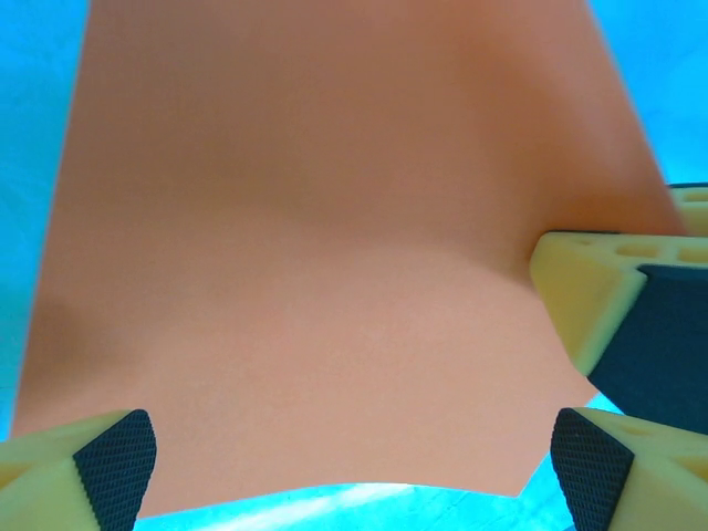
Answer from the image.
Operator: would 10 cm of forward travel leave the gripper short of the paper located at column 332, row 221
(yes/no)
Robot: No.
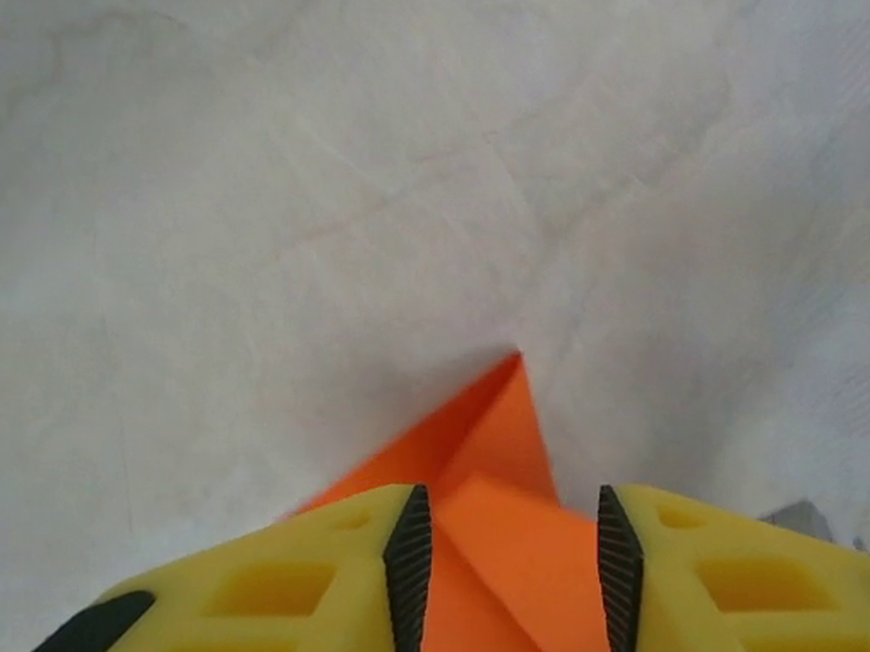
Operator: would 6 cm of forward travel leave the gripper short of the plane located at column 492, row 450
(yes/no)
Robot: Yes.
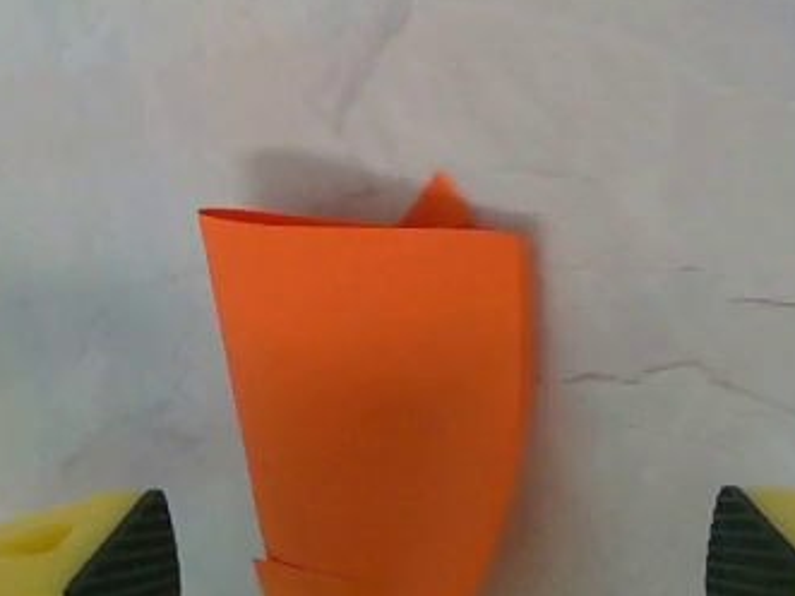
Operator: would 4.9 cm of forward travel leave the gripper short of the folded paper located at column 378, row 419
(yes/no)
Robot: Yes.
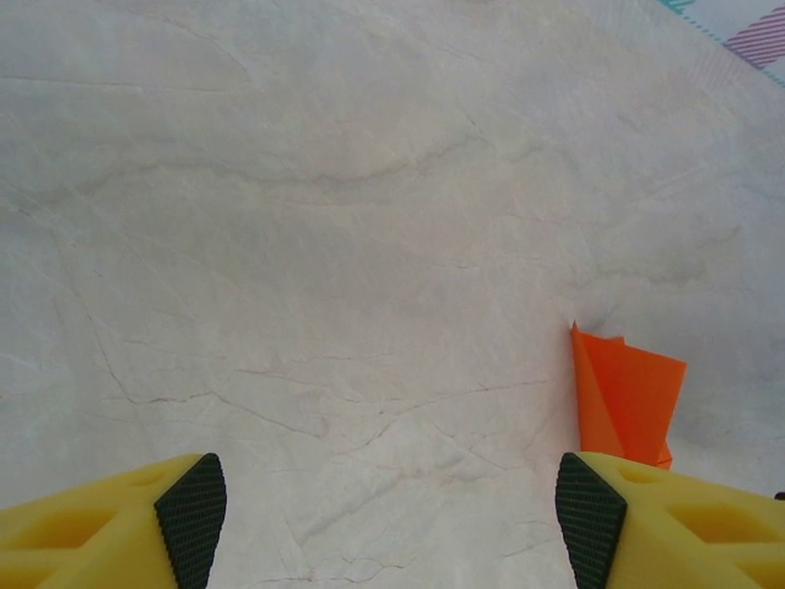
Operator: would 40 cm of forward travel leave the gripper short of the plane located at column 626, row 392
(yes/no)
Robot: No.
